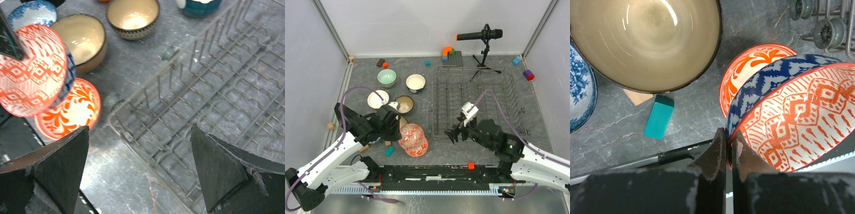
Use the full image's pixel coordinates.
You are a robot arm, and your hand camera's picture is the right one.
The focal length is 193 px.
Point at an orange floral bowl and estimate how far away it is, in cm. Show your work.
Pixel: (745, 67)
Opposite edges: (718, 98), (779, 44)
Span in pixels = √((779 - 718)² + (98 - 44)²) = 81 px
Real span ≈ 8.9 cm
Distance from the camera = focal length · real span / span in pixels = 193 · 8.9 / 81 = 21.2 cm
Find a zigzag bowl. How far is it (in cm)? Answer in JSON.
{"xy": [808, 121], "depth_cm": 18.1}
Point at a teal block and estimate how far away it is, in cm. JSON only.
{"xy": [658, 116], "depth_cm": 24.4}
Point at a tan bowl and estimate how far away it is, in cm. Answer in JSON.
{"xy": [643, 40], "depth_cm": 21.6}
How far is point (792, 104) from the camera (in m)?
0.18
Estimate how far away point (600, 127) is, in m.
0.25
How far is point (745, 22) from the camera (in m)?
0.25
